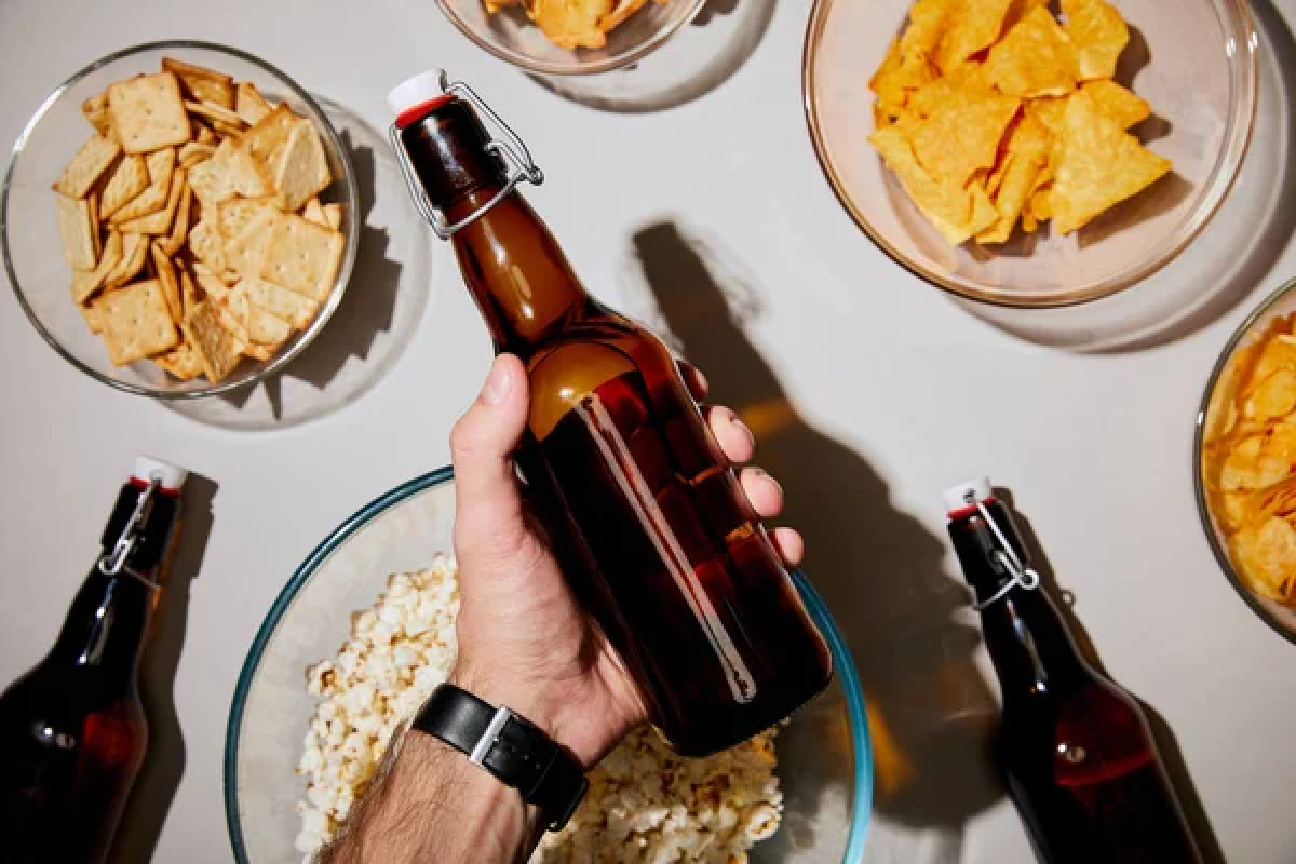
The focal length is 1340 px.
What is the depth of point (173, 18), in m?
0.584
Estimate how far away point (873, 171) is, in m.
0.547
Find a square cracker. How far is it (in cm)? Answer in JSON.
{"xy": [303, 255], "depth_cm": 54.9}
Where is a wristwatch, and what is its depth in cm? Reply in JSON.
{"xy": [506, 750], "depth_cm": 48.9}
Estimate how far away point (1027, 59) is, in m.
0.516
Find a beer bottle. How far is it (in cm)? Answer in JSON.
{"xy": [616, 450], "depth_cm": 44.0}
